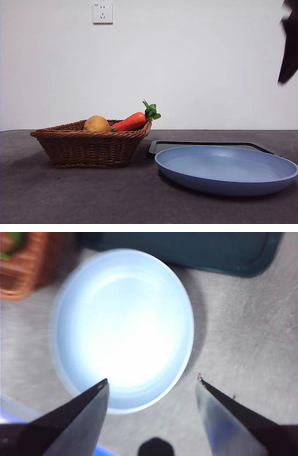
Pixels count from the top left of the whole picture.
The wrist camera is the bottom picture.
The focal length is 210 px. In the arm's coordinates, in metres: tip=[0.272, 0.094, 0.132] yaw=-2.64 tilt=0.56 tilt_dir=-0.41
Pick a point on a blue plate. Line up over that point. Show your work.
Blue plate: pixel (121, 325)
Where the gripper would land: (189, 372)
Error right in the picture ≈ -0.093 m
Error up in the picture ≈ 0.060 m
Picture right, in the arm's axes = (cos(yaw), sin(yaw)) = (cos(-2.64), sin(-2.64)) = (-0.877, -0.481)
Picture up, in the arm's axes = (-sin(yaw), cos(yaw)) = (0.481, -0.877)
Move = error right × picture right + error up × picture up = -0.093 × (-0.877, -0.481) + 0.060 × (0.481, -0.877) = (0.110, -0.008) m
New position = tip + move = (0.272, 0.094) + (0.110, -0.008) = (0.382, 0.086) m
Length of the move = √(0.110² + (-0.008)²) = 0.110 m
Lined up already (within 0.02 m)? 0.110 ≥ 0.02, so no
